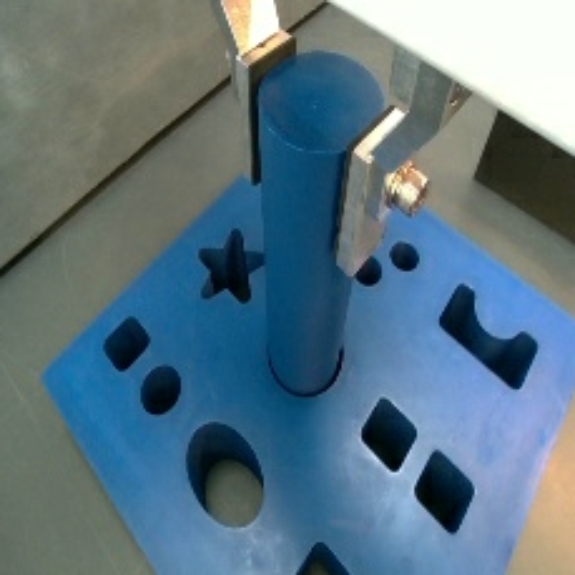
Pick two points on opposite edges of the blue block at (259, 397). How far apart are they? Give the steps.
Actual span ≈ 26.9 cm
Edges: (53, 363), (551, 445)
Span in pixels = √((551 − 53)² + (445 − 363)²) = 505 px
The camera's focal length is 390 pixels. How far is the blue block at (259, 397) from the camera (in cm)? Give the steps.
Depth = focal length × actual span ÷ span in pixels = 390 × 26.9 ÷ 505 = 20.8 cm
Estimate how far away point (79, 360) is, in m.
0.22
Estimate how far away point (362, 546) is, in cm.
17.8
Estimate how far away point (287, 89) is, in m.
0.13
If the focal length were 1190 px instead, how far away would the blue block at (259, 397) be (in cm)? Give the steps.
Depth = focal length × actual span ÷ span in pixels = 1190 × 26.9 ÷ 505 = 63.4 cm
